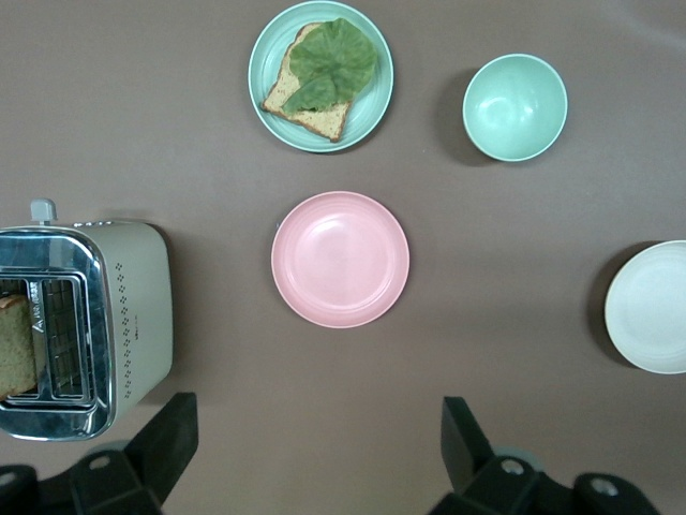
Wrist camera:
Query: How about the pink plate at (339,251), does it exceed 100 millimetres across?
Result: Yep.
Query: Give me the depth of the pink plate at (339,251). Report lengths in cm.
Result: About 62.2 centimetres.
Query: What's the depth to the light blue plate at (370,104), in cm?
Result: About 58.3 centimetres.
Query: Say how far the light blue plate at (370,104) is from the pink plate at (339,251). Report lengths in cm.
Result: About 21.4 centimetres.
